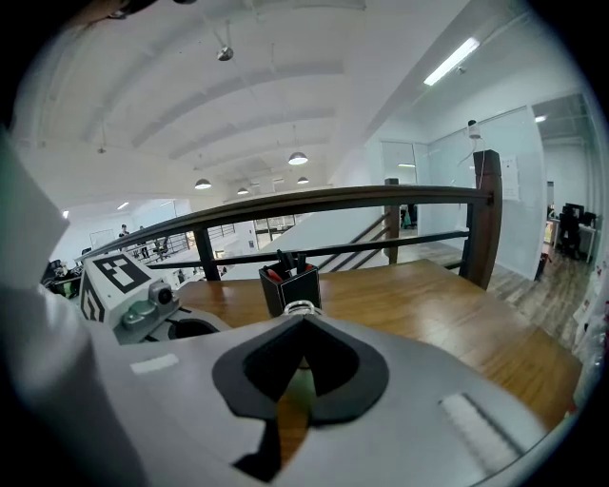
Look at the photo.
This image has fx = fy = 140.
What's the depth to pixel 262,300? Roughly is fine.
39 centimetres.
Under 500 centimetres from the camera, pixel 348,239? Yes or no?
Yes.
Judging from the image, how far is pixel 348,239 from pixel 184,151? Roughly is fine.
514 centimetres.
